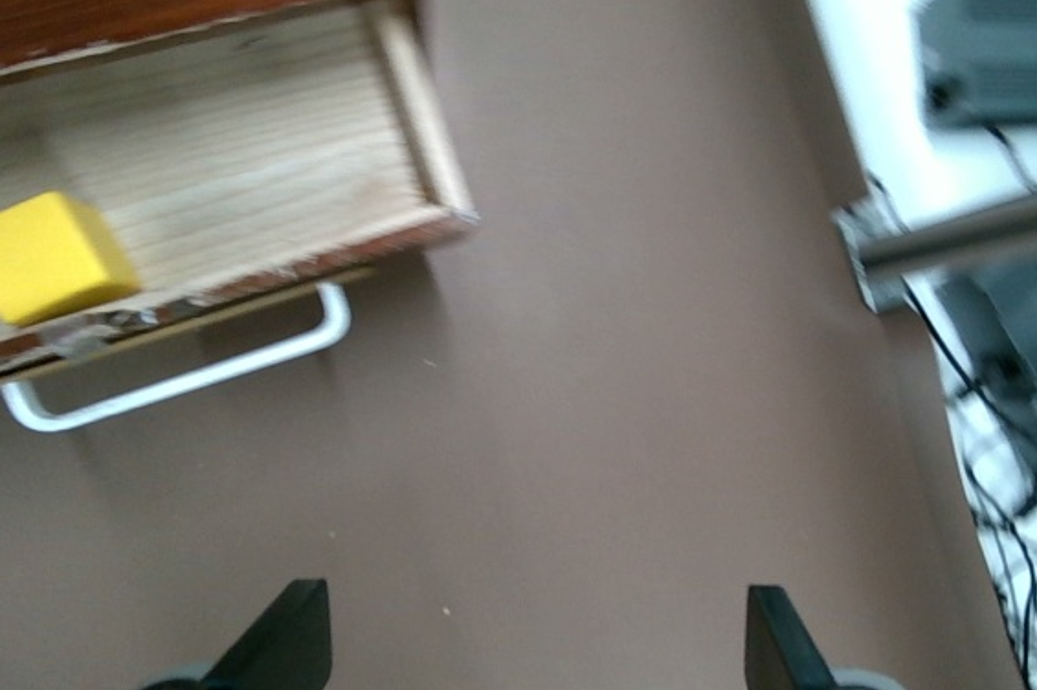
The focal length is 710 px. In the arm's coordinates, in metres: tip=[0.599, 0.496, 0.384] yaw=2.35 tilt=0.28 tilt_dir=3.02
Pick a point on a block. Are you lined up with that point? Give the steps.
Block: pixel (57, 255)
Where the gripper would land: (461, 451)
Gap right in the image: about -0.202 m
Gap up in the image: about 0.115 m
Image right, in the arm's axes = (cos(yaw), sin(yaw)) = (cos(2.35), sin(2.35)) = (-0.703, 0.711)
Image up, in the arm's axes = (-sin(yaw), cos(yaw)) = (-0.711, -0.703)
Move = gap right * image right + gap up * image up = -0.202 * (-0.703, 0.711) + 0.115 * (-0.711, -0.703) = (0.060, -0.224) m
Goal = tip + move = (0.599, 0.496) + (0.060, -0.224) = (0.659, 0.272) m
Distance to move = sqrt(0.060^2 + (-0.224)^2) = 0.232 m
Lined up (within 0.02 m)? 0.232 >= 0.02, so no
